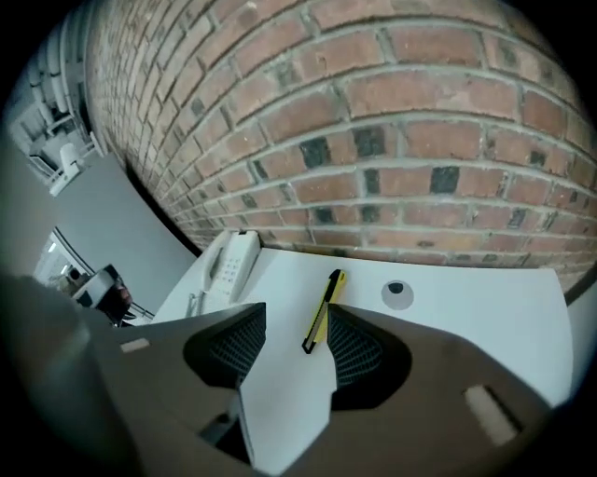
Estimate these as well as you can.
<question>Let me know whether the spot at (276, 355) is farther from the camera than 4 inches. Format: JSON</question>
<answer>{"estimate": true}</answer>
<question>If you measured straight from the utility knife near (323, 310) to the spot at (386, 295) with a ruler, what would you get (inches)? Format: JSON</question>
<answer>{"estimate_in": 4.8}</answer>
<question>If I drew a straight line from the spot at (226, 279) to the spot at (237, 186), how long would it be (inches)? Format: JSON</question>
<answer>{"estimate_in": 9.7}</answer>
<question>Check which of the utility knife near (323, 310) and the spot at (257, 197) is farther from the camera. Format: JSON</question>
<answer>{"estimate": "spot at (257, 197)"}</answer>
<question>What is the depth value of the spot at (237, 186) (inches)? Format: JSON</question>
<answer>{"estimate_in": 12.0}</answer>
